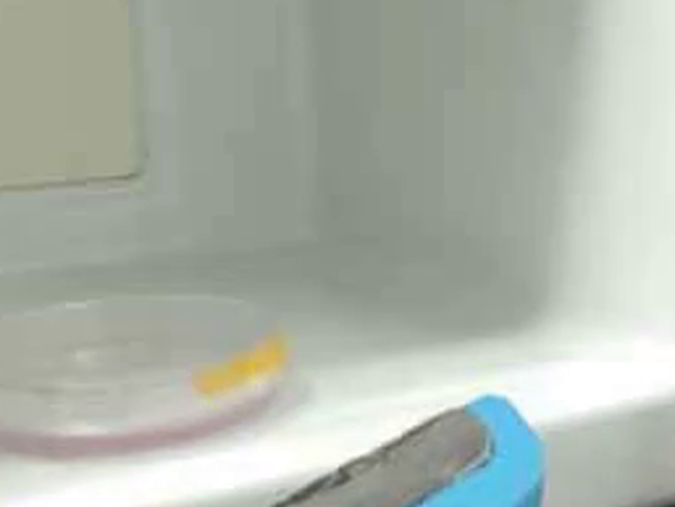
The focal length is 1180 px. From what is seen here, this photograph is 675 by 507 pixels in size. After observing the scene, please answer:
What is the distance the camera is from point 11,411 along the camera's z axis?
0.970 ft

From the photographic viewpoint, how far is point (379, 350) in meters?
0.375

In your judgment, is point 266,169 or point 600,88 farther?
point 266,169

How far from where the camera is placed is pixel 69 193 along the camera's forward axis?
1.703 ft

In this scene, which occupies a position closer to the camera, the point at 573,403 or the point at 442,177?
the point at 573,403

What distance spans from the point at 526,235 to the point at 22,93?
0.230 meters

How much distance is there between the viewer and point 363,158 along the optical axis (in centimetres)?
51.6

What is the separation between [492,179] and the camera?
42.5 cm

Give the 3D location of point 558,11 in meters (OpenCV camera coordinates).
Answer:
(0.071, -0.077, 0.381)

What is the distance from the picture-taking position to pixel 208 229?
1.786 feet

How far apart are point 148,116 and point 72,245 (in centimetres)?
6.6

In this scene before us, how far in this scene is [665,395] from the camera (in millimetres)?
330

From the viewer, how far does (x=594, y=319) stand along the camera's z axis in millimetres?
374

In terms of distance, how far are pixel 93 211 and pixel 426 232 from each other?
15.3cm

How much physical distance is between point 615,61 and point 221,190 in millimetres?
234

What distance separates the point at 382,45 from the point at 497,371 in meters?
0.189

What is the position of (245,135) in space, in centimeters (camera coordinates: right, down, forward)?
(-4.2, -5.4, 54.4)

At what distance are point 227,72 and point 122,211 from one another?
0.259ft

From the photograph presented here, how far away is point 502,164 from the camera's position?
419 mm

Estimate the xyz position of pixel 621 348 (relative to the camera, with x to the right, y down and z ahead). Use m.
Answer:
(0.086, 0.029, 0.358)
